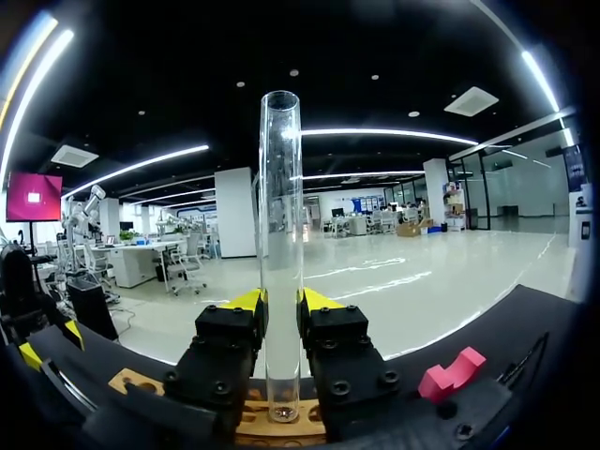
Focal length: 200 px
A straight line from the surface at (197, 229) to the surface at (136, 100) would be 11.7 feet long.
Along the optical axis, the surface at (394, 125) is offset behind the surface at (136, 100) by 4.9 feet.
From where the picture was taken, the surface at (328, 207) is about 18.9 feet away.
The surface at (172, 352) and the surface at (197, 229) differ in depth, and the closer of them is the surface at (172, 352).
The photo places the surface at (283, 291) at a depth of 0.3 feet.
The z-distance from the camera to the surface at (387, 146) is 14.6 feet.
